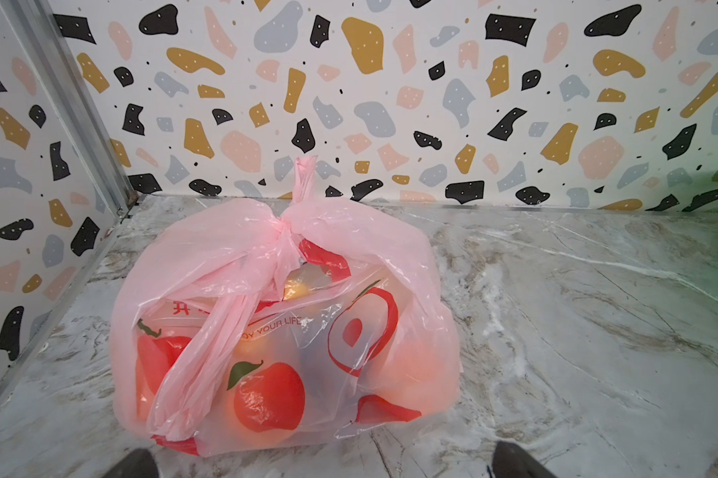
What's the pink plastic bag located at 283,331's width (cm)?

My estimate is 22.9 cm.

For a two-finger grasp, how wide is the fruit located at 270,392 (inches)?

About 2.0 in, judging by the image.

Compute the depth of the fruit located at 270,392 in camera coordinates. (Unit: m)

Estimated at 0.251 m.

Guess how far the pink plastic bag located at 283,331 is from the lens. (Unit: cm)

Estimated at 28.2 cm.

